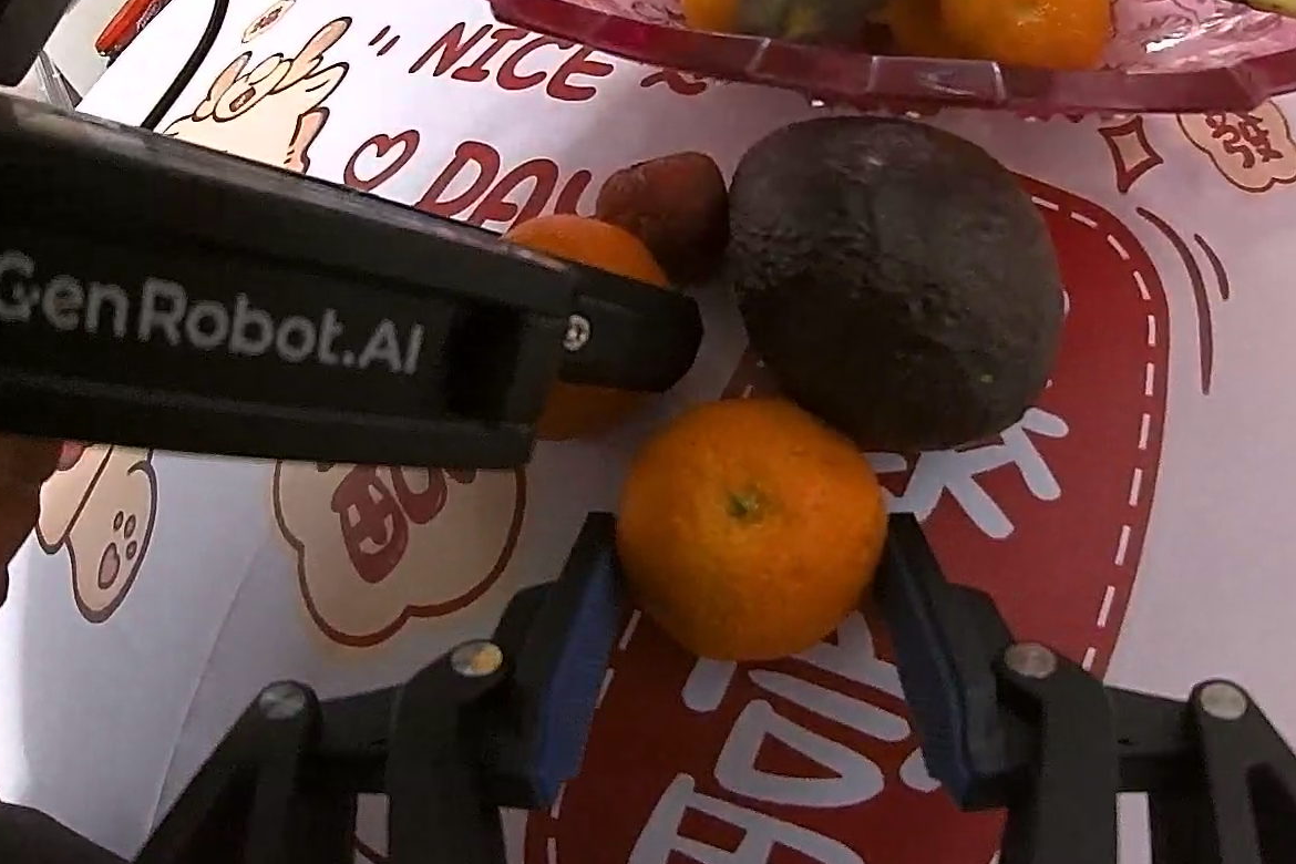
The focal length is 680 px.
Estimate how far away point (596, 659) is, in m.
0.093
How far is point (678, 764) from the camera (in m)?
0.112
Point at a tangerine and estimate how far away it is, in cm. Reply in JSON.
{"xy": [750, 527], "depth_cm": 9.9}
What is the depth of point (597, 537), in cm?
10.9
